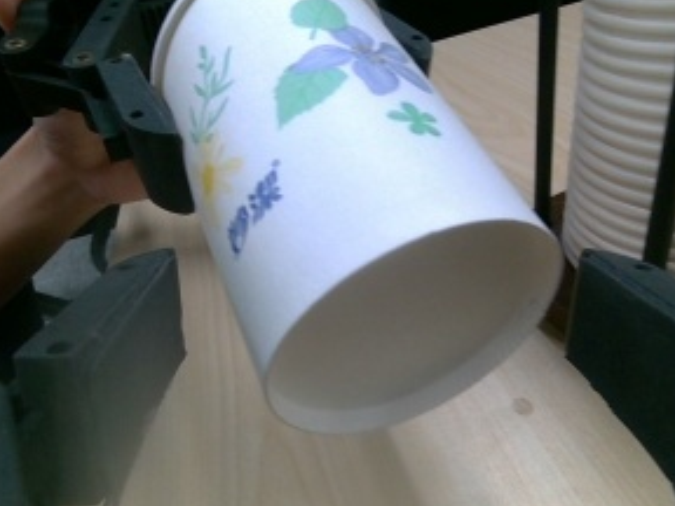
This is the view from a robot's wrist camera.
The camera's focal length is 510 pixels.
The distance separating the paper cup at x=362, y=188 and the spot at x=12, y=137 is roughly forty-three centimetres.
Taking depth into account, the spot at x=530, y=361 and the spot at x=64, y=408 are fifteen centimetres apart.
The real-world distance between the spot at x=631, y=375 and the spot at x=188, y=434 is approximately fourteen centimetres.
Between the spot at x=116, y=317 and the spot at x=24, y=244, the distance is twenty-one centimetres.
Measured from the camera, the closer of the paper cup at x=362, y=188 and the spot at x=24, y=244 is the paper cup at x=362, y=188.
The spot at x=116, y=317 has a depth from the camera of nine centimetres.
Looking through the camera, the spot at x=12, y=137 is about thirty-nine centimetres away.
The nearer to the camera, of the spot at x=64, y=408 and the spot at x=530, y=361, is the spot at x=64, y=408.
